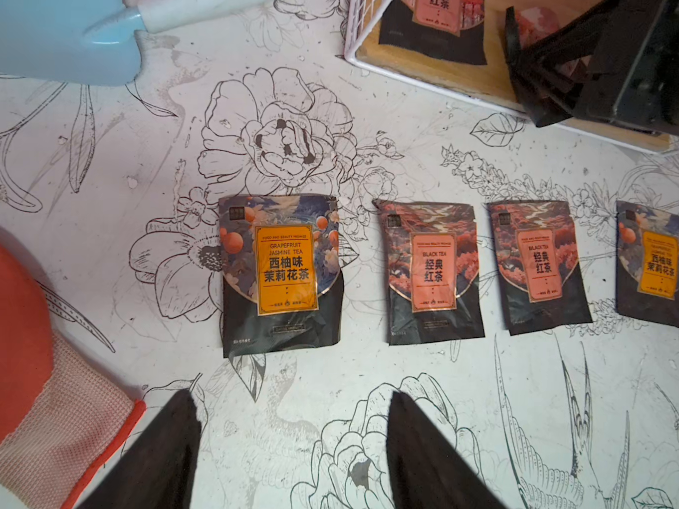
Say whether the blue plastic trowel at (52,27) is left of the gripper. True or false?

true

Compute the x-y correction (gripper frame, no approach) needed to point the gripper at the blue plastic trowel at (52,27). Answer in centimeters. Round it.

14 cm left, then 9 cm up

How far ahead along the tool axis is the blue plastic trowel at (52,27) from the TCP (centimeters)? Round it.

around 16 cm

